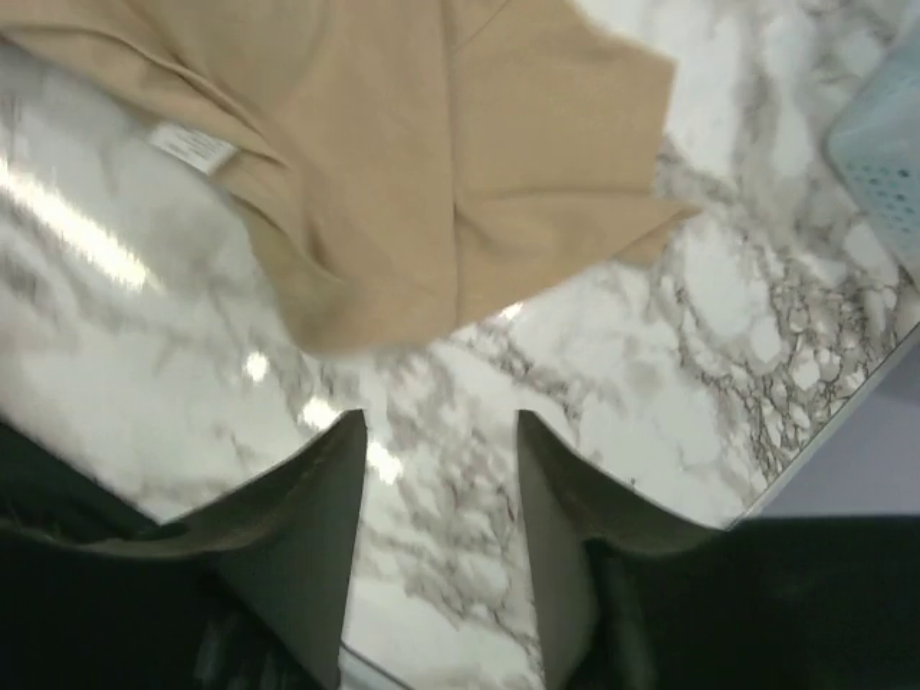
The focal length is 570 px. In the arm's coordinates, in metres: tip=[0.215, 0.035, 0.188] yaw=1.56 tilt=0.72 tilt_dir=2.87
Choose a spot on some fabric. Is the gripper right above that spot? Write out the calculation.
Fabric: at (446, 157)
Where the gripper would land: (382, 329)
Offset right in the image ≈ 0.038 m
Offset up in the image ≈ 0.093 m
Image right, in the arm's axes = (cos(yaw), sin(yaw)) = (cos(1.56), sin(1.56)) = (0.011, 1.000)
Image up, in the arm's axes = (-sin(yaw), cos(yaw)) = (-1.000, 0.011)
Move = offset right × image right + offset up × image up = 0.038 × (0.011, 1.000) + 0.093 × (-1.000, 0.011) = (-0.093, 0.039) m
New position = tip + move = (0.215, 0.035) + (-0.093, 0.039) = (0.122, 0.074) m
Distance to move = √((-0.093)² + 0.039²) = 0.101 m
Lined up (within 0.02 m)? 0.101 ≥ 0.02, so no
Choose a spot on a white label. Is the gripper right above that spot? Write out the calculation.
White label: at (199, 150)
Where the gripper would land: (382, 329)
Offset right in the image ≈ -0.088 m
Offset up in the image ≈ 0.094 m
Image right, in the arm's axes = (cos(yaw), sin(yaw)) = (cos(1.56), sin(1.56)) = (0.011, 1.000)
Image up, in the arm's axes = (-sin(yaw), cos(yaw)) = (-1.000, 0.011)
Move = offset right × image right + offset up × image up = -0.088 × (0.011, 1.000) + 0.094 × (-1.000, 0.011) = (-0.095, -0.087) m
New position = tip + move = (0.215, 0.035) + (-0.095, -0.087) = (0.120, -0.052) m
Distance to move = √((-0.095)² + (-0.087)²) = 0.129 m
Lined up (within 0.02 m)? 0.129 ≥ 0.02, so no
